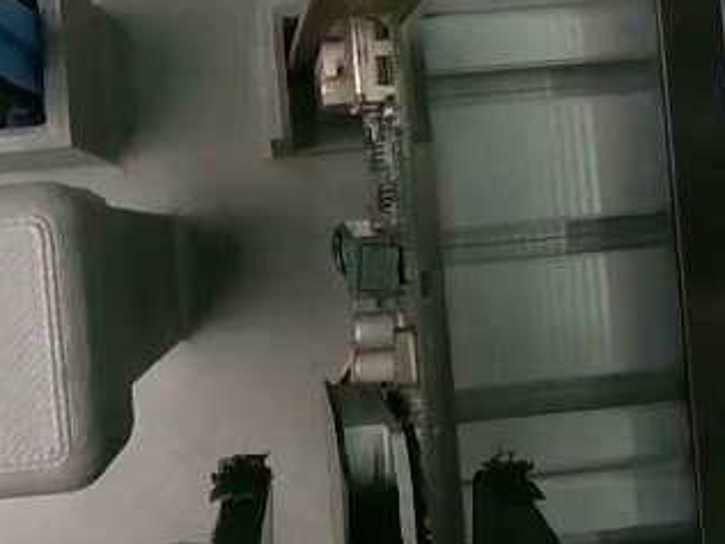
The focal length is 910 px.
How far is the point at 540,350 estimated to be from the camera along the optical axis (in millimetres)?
228

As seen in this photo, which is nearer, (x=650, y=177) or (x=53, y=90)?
(x=53, y=90)

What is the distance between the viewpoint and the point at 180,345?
0.218 m

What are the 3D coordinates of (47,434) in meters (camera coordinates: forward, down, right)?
(0.080, 0.014, -0.028)

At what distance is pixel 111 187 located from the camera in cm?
21.5

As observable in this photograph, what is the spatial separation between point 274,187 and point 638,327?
9.7 cm

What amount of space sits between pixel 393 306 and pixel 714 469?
0.110m

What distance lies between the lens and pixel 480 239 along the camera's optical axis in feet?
0.743

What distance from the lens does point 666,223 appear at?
0.227m

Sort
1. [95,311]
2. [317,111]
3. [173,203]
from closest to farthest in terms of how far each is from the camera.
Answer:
[95,311] < [317,111] < [173,203]

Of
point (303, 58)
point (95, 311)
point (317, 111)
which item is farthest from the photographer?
point (317, 111)

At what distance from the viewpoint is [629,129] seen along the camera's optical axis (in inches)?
8.87

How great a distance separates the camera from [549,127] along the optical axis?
225 mm

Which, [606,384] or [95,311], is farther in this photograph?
[606,384]

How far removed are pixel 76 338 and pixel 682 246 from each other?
0.168 m

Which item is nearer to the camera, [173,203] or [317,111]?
[317,111]

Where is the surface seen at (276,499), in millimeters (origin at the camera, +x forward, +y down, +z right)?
(222, 55, -21)

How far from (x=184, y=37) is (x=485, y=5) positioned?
0.244 ft

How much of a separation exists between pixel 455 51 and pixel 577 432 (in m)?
0.100

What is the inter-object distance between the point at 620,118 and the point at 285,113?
92 mm

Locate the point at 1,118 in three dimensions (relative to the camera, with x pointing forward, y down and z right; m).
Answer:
(0.175, -0.031, -0.072)

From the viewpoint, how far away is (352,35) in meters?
0.144

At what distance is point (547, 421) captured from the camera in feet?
0.753
